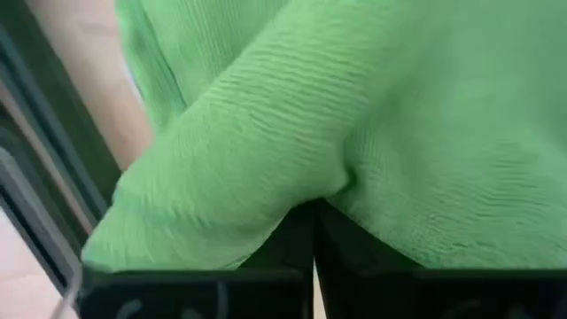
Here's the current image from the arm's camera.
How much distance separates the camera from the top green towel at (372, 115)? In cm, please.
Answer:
The top green towel at (372, 115) sits 9.5 cm from the camera.
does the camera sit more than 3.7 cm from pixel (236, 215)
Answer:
yes
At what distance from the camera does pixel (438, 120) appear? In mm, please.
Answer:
In camera coordinates, pixel (438, 120) has a depth of 99 mm.
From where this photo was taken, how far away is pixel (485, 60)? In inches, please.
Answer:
Pixel (485, 60) appears at a camera distance of 3.8 in.
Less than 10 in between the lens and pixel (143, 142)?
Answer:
yes
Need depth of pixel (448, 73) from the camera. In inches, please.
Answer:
The distance between the lens and pixel (448, 73) is 3.8 in.
